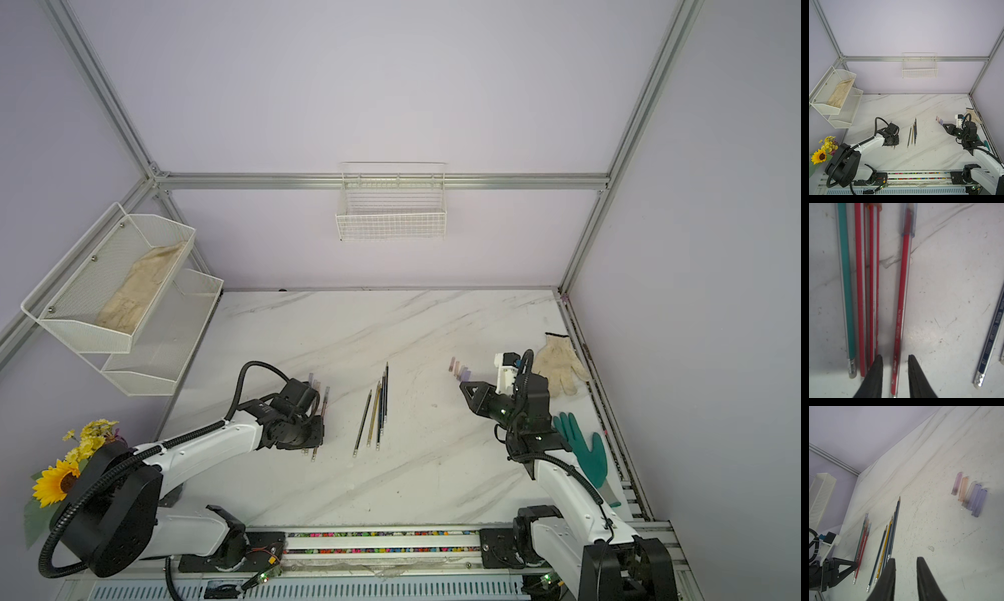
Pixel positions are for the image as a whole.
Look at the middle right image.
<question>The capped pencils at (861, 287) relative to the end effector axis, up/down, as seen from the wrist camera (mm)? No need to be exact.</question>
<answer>56 millimetres up.</answer>
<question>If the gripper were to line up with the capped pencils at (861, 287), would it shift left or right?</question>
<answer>Left.</answer>
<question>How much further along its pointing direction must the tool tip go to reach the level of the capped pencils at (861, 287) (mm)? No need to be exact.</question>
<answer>Approx. 20 millimetres.</answer>
